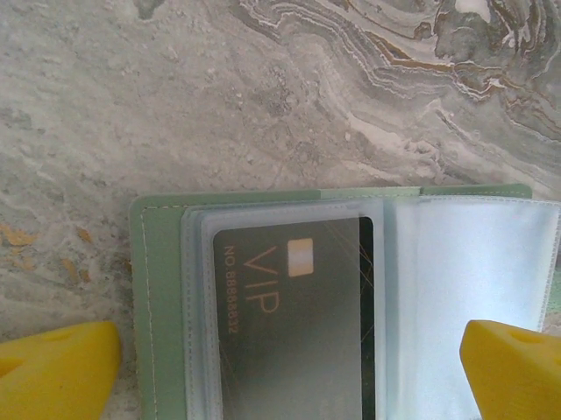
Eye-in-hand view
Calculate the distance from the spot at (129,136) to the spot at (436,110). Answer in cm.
About 11.5cm.
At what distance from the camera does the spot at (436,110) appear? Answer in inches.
Approximately 5.5in.
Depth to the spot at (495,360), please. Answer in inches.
Around 3.1in.
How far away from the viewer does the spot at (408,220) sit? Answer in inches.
I'd estimate 4.7in.
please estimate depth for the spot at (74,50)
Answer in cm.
8.9cm or so.
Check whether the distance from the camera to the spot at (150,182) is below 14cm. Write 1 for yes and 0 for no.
1
